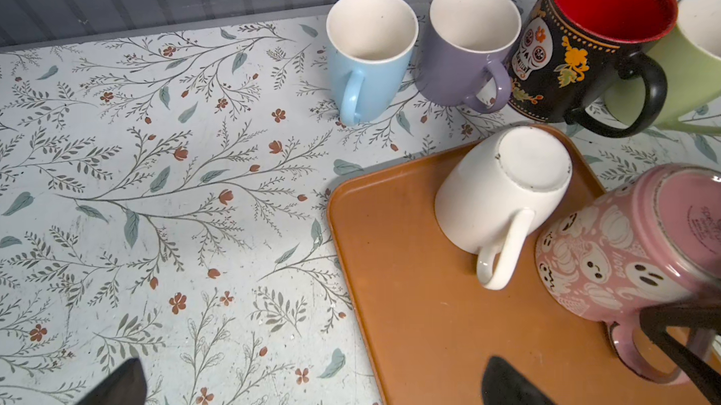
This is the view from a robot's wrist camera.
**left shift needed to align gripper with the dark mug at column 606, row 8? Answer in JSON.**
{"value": false}

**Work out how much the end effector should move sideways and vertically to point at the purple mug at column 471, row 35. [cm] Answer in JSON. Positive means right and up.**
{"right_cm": 18.0, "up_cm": 5.7}

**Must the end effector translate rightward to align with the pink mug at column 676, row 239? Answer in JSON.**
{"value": true}

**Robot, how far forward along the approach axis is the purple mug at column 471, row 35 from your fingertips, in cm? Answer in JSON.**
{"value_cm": 33.8}

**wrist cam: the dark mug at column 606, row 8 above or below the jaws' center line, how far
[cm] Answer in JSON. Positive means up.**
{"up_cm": 8.3}

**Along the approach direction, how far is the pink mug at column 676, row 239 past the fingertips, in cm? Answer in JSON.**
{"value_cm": 10.8}

